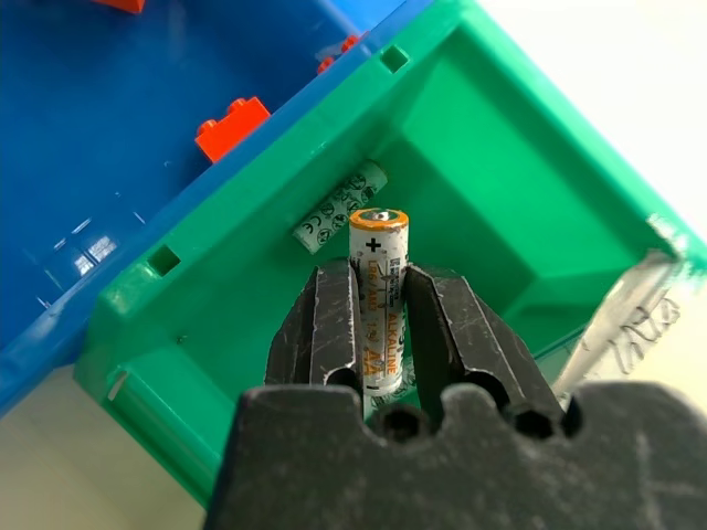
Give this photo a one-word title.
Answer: Batteries
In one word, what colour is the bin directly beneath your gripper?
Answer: Green
What's the range from the camera to the surface at 377,340 in centimetres? Format: JSON
Answer: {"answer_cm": 11.3}
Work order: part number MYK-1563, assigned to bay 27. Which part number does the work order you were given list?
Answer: The work order lists part number MYK-1563.
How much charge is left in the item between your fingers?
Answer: Can't tell from a photo.
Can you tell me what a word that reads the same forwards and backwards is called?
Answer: A palindrome
